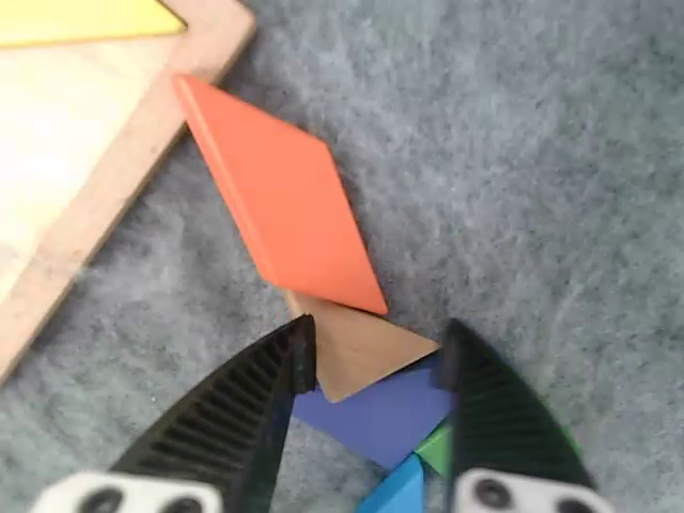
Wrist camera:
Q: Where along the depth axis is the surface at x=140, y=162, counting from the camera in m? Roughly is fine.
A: ~0.11 m
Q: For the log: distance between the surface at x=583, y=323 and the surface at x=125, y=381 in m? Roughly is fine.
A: ~0.13 m
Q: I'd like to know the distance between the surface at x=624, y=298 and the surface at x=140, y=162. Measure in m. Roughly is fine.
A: ~0.13 m
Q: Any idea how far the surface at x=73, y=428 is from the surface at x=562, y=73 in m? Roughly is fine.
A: ~0.16 m
